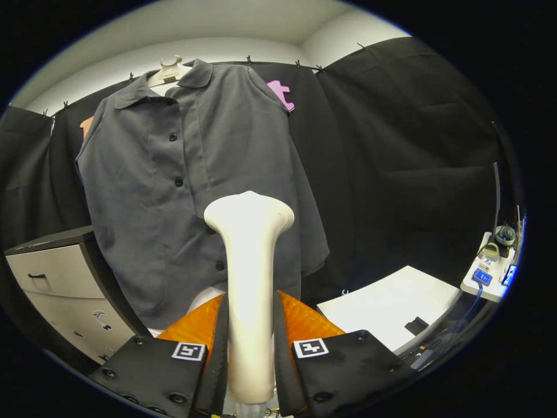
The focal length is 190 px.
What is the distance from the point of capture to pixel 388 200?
0.967m

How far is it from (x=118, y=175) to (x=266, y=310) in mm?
353

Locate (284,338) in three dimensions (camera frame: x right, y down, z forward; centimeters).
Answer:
(0.6, 7.3, 7.3)

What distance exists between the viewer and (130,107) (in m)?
0.250

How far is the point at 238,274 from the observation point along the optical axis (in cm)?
12.3

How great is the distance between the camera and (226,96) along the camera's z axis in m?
0.317

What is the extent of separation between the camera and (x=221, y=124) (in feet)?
1.025

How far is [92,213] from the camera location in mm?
218

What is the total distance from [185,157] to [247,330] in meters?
0.307

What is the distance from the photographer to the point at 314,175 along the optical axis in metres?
1.090

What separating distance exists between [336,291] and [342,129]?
125.9 centimetres

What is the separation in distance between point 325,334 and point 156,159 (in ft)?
1.175

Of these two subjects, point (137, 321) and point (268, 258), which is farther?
point (137, 321)

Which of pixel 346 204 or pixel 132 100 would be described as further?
pixel 346 204

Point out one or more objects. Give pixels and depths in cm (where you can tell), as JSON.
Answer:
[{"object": "pale hanger", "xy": [169, 70]}, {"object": "garment steamer", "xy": [250, 279], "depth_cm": 11.9}, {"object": "drawer cabinet", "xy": [58, 284]}, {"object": "white bench", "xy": [395, 301]}, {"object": "shirt", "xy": [198, 192], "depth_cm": 29.5}]

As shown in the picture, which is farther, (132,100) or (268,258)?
(132,100)

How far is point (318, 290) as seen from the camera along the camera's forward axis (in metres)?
1.150

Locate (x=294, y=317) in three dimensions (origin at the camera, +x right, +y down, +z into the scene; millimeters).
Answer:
(12, 75, 97)
